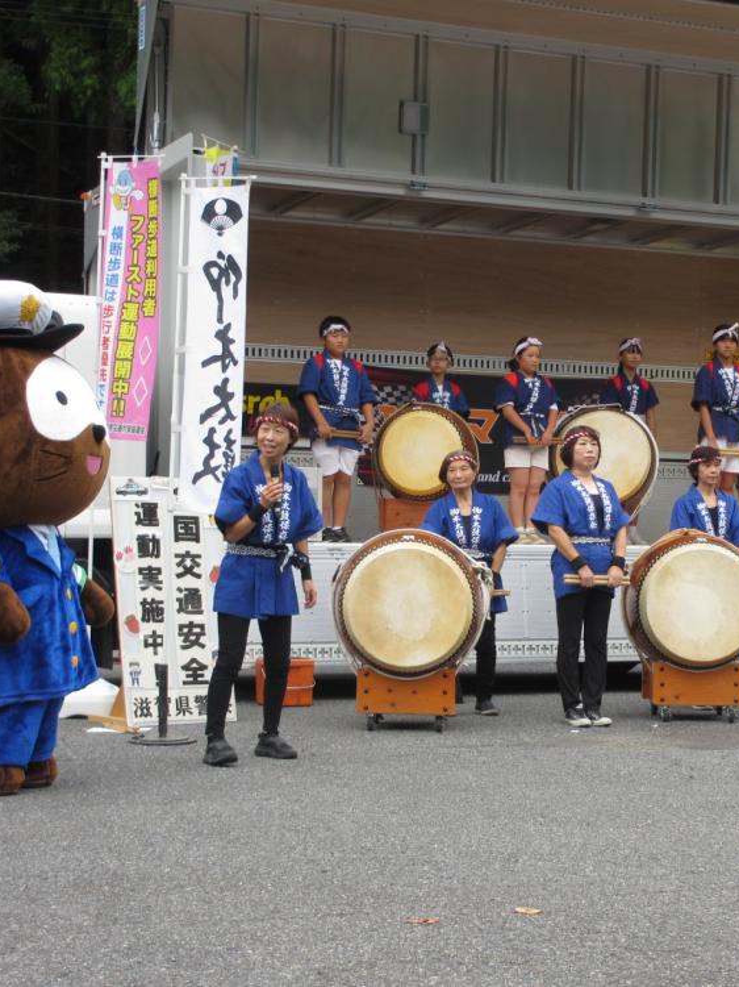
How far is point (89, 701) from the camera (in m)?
9.492
